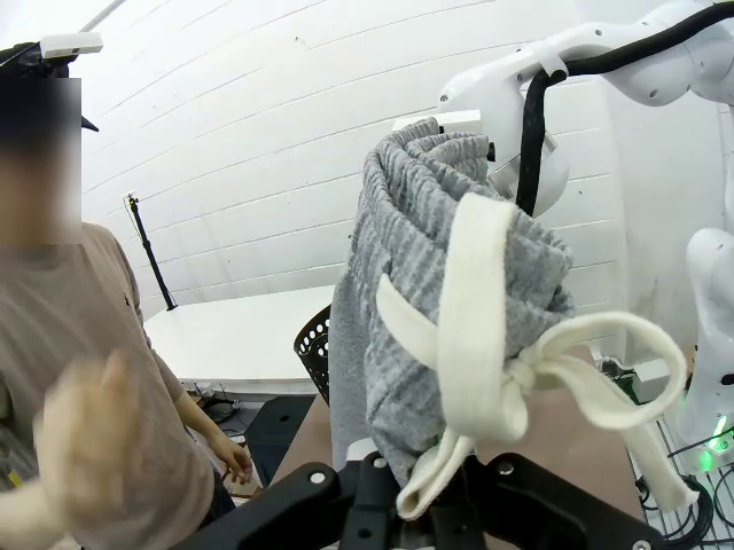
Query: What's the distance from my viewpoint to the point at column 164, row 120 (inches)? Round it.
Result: 72 inches
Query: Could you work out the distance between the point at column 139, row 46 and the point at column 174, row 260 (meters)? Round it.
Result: 1.21 meters
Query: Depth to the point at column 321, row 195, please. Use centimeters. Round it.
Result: 179 centimeters
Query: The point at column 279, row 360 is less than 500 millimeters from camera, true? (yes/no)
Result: no
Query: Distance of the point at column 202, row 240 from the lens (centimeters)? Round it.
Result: 204 centimeters
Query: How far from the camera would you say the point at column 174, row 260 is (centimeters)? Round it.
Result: 215 centimeters
